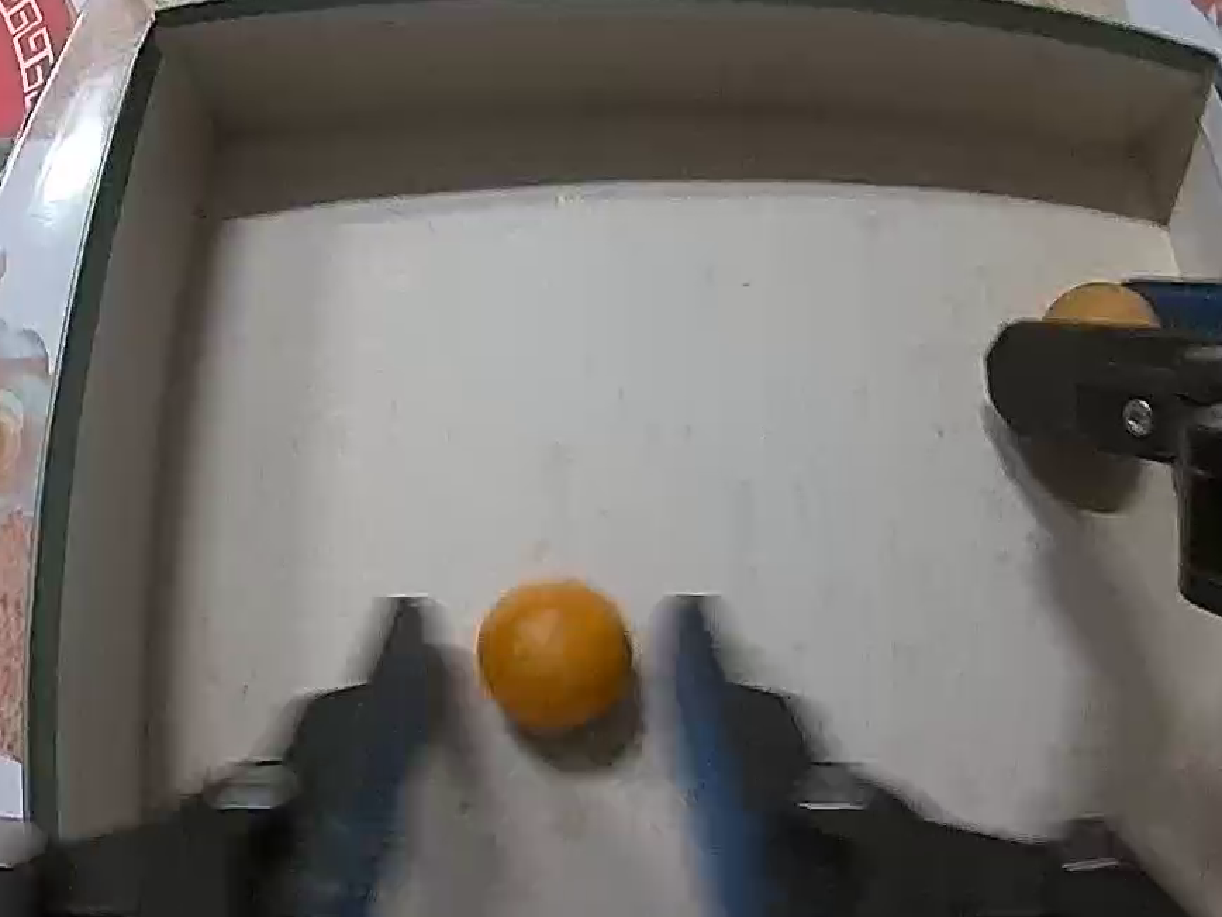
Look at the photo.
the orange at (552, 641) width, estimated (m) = 0.021
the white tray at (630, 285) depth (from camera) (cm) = 14.9
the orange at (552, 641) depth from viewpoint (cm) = 11.2
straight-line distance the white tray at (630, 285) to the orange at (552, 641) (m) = 0.065
